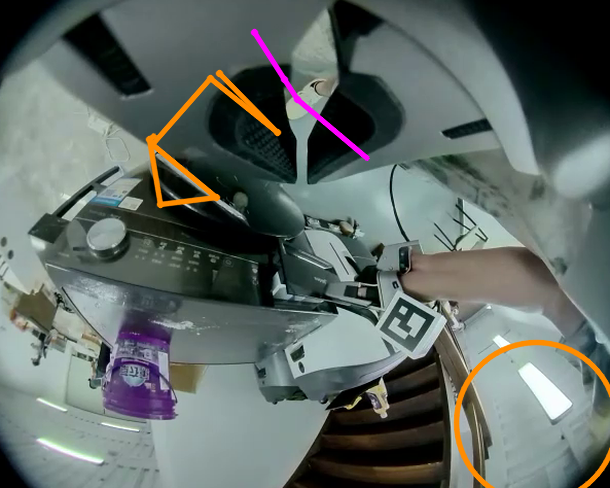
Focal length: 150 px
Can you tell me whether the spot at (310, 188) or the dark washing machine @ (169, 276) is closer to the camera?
The nearer one is the dark washing machine @ (169, 276).
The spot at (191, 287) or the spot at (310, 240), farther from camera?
My answer is the spot at (310, 240).
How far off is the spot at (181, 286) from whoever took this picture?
Roughly 18.6 cm from the viewpoint.
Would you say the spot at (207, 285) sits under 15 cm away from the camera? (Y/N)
N
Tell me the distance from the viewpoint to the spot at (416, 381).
Close to 94.7 cm.
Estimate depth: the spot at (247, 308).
Maybe 24.0 cm.
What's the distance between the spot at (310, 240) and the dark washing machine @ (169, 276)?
Looks like 77.9 cm.
